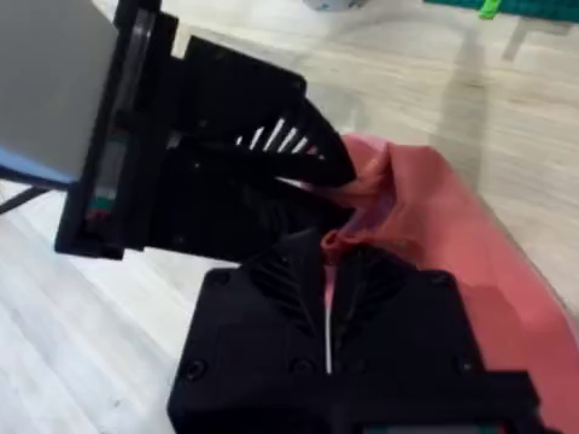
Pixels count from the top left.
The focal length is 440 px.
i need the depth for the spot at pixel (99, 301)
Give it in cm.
Approximately 43.4 centimeters
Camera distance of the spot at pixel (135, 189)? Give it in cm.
Approximately 15.6 centimeters
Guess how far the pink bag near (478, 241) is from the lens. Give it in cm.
Approximately 20.5 centimeters
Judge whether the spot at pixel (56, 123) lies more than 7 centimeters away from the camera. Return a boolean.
True
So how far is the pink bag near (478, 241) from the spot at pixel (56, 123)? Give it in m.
Approximately 0.178 meters
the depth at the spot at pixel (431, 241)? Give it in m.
Approximately 0.206 meters
